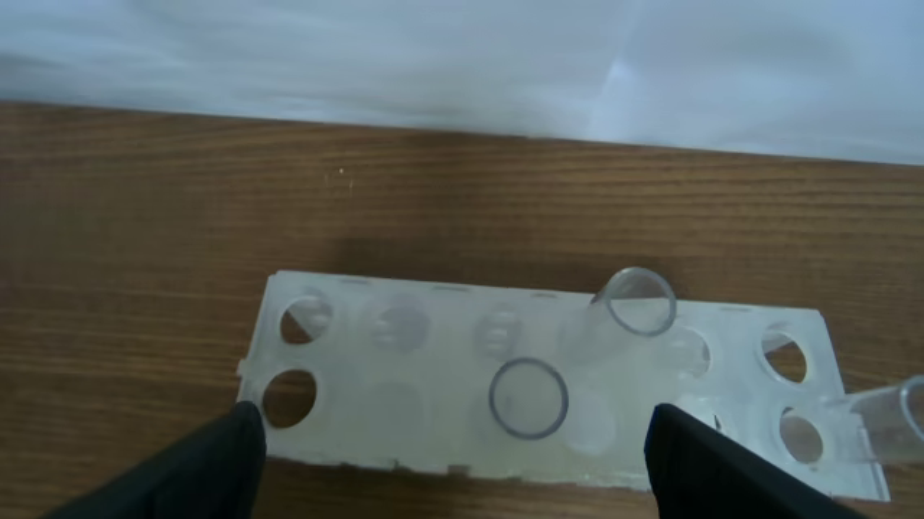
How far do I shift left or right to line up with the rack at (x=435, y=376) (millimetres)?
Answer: left 7 mm
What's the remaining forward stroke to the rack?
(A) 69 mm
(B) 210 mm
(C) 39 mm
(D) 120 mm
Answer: C
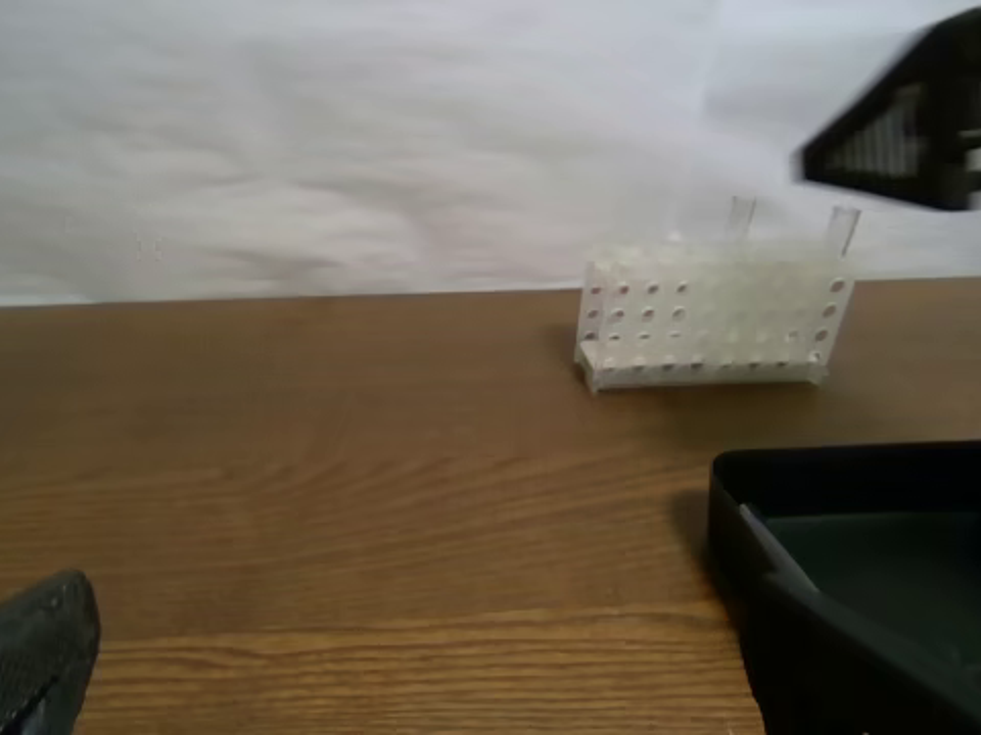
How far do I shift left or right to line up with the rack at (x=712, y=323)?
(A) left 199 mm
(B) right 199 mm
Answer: B
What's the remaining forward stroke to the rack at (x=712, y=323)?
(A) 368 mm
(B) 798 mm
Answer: A
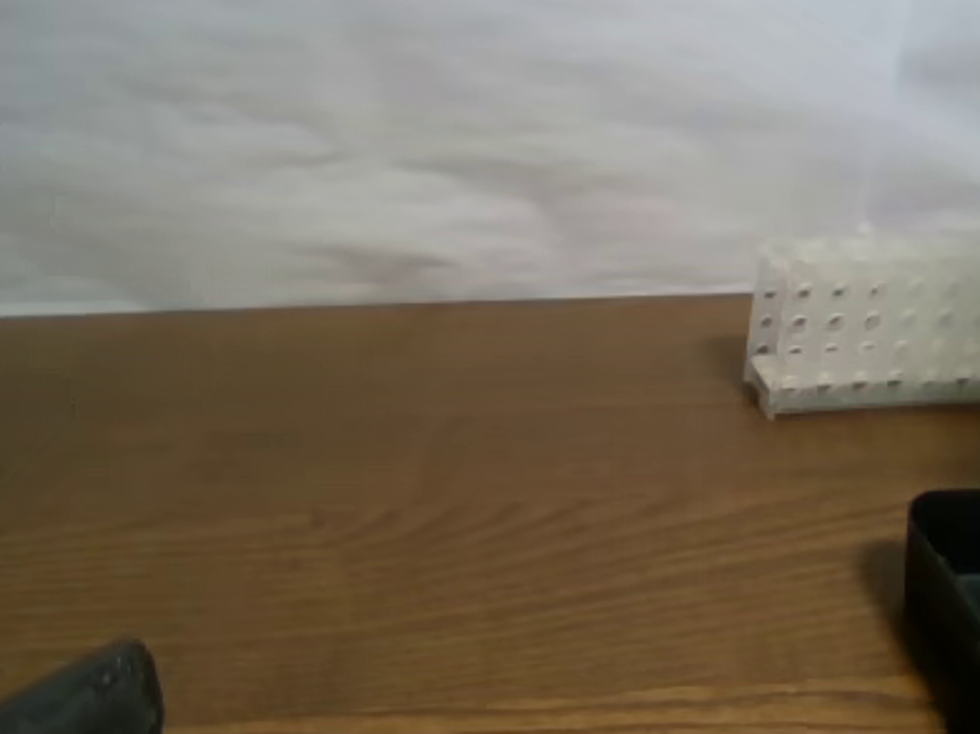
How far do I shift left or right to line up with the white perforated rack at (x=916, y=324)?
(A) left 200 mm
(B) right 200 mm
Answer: B
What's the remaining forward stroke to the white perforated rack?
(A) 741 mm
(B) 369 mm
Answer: B
